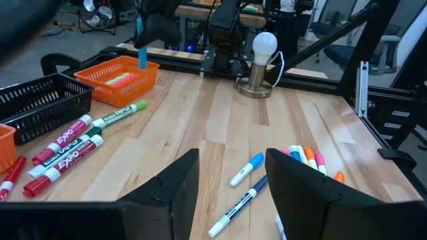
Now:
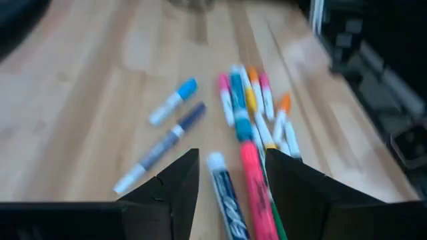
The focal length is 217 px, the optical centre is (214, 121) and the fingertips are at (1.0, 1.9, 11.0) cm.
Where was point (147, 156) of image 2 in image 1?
[231, 209]
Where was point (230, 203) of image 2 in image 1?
out of view
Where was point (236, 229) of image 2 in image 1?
out of view
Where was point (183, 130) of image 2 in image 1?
[255, 191]
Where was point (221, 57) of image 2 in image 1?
[281, 136]
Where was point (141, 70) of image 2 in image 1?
[221, 143]
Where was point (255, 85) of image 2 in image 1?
[312, 161]
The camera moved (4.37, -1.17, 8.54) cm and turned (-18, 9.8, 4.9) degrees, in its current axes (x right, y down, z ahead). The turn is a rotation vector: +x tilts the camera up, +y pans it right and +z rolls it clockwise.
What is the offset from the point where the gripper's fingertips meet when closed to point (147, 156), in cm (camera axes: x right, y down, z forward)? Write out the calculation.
In image 1: (231, 209)
Lens distortion: small
Without the rotation = (231, 209) rotated by (18, -9.8, -4.9) degrees = (198, 136)
Parallax in x = 198 - 147 = 51 px
Pixels from centre = 198 - 214 = -16 px
Depth = (focal length · move right - pixels from centre · move ahead) / parallax = (217 · 4.37 - (-16) · 8.54) / 51 = (948.29 - (-136.64)) / 51 = 1084.93 / 51 = 21.3 cm
Right of the camera = (x - centre x) · depth / focal length = (147 - 214) · 21.3 / 217 = -6.6 cm
Down from the camera = (y - centre y) · depth / focal length = (156 - 121) · 21.3 / 217 = 3.4 cm
From the fingertips = (right, down, depth) - fingertips = (-6.6, 3.4, 21.3) - (1.0, 1.9, 11.0) = (-7.6, 1.5, 10.3) cm
Between the fingers? no
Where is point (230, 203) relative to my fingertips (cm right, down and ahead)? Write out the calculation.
In image 1: out of view, so can't triangulate
Estimated depth ≈ 18.5 cm
Right of the camera = (x - centre x) · depth / focal length = (230 - 214) · 18.5 / 217 = 1.4 cm
Down from the camera = (y - centre y) · depth / focal length = (203 - 121) · 18.5 / 217 = 7.0 cm
From the fingertips = (right, down, depth) - fingertips = (1.4, 7.0, 18.5) - (1.0, 1.9, 11.0) = (0.4, 5.1, 7.5) cm
Between the fingers? no
